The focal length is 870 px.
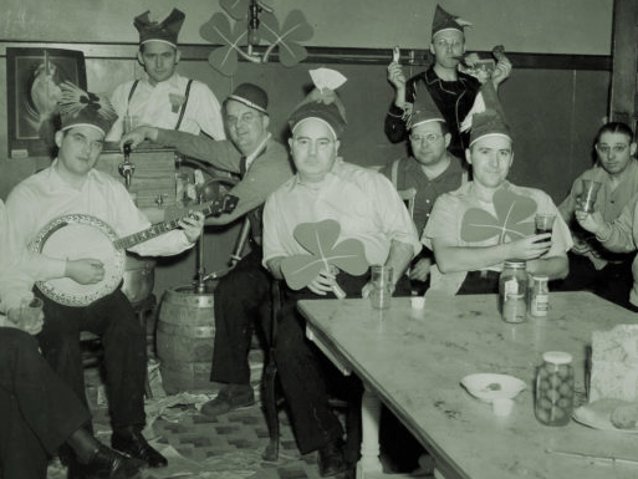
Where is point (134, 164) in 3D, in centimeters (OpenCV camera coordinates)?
(-99, -40, 467)

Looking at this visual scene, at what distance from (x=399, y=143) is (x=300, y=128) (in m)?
2.53

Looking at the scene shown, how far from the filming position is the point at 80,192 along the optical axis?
391 centimetres

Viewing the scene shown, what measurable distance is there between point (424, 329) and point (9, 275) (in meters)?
1.73

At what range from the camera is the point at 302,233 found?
3740mm

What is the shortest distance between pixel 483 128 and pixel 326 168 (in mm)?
713

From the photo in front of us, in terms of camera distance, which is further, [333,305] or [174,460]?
[174,460]

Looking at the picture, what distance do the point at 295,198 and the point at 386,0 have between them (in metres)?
2.69

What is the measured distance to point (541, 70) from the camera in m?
6.46

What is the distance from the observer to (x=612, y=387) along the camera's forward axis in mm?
2121

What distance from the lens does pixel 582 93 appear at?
6.57m

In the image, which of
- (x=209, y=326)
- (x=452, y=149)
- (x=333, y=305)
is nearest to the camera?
(x=333, y=305)

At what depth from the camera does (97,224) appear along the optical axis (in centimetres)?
387

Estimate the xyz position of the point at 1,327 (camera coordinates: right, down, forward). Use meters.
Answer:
(-1.21, 0.34, 3.31)

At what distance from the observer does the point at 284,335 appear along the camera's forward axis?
3.76 meters

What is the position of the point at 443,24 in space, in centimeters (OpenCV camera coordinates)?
(81, -141, 571)

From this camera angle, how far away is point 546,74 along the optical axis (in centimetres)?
648

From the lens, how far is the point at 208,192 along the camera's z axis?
15.4ft

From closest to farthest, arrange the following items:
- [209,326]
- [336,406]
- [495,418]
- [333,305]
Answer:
[495,418] → [333,305] → [336,406] → [209,326]

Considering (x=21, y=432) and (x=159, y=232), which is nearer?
(x=21, y=432)

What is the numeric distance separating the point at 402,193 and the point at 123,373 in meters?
1.80

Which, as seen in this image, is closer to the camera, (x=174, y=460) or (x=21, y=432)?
(x=21, y=432)

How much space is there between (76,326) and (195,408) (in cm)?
101
